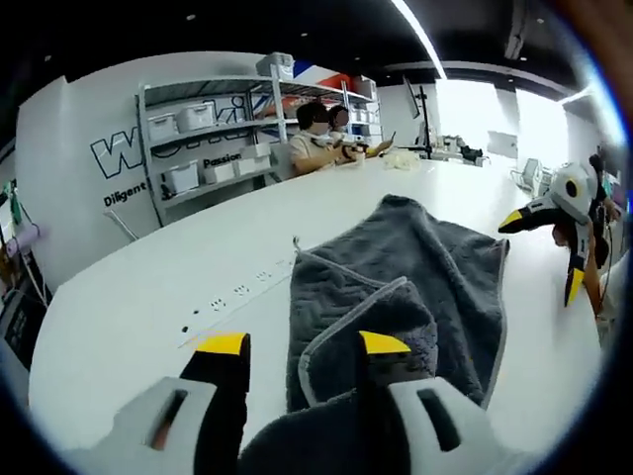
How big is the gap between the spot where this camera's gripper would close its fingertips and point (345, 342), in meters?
0.08

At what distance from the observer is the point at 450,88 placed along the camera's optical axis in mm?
3164

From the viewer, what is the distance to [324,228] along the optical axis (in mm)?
451

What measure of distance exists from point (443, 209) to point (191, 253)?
0.64 meters

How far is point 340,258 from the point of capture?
32.6cm

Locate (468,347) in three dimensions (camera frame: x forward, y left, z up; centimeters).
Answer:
(14.2, -15.5, -10.8)

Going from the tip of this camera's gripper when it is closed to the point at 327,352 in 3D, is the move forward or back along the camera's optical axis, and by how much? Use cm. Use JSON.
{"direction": "forward", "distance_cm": 5.0}

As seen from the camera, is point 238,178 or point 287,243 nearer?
point 287,243

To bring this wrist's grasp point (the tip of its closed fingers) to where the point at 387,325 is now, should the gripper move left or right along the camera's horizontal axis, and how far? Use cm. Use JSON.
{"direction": "right", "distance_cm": 7.1}

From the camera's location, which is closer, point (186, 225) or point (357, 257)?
point (357, 257)

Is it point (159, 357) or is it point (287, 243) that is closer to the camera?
point (159, 357)

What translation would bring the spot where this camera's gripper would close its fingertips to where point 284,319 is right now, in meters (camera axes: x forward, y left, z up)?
(0.106, 0.030, -0.044)

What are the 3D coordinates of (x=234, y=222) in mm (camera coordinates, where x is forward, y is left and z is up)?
(572, 223, 47)

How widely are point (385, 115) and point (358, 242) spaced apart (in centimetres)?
544.5

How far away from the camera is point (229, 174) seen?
206.9 cm

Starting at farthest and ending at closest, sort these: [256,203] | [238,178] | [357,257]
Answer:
[238,178]
[256,203]
[357,257]

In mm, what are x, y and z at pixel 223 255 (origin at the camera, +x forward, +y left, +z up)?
(395, 180, -35)

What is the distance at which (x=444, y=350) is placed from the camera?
0.15 m

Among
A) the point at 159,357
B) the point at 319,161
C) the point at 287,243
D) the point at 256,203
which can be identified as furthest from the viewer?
the point at 319,161

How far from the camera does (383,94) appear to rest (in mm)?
4203

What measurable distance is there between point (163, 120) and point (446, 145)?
414.3 cm

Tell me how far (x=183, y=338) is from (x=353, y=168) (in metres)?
1.19

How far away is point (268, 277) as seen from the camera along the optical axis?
310mm

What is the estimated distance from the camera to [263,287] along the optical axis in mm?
289

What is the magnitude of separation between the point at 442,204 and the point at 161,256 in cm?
77.8

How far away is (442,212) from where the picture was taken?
0.46 meters

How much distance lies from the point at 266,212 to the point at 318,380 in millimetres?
525
